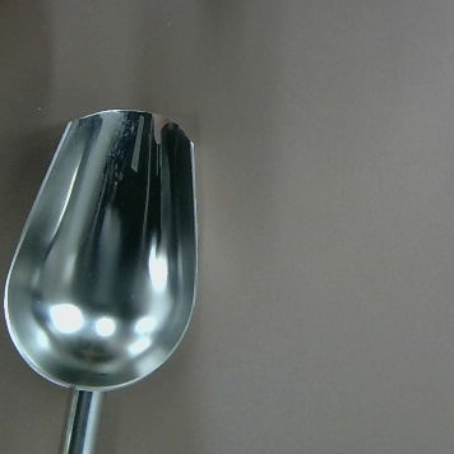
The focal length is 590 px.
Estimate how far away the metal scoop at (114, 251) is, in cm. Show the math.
True span ≈ 15.0 cm
Edges: (67, 387), (161, 117)
Span in the image = √((161 - 67)² + (387 - 117)²) = 286 px
Depth = focal length × true span / span in the image = 590 × 15.0 / 286 = 30.9 cm
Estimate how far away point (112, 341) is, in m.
0.319
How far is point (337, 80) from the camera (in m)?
0.350
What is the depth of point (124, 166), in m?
0.328
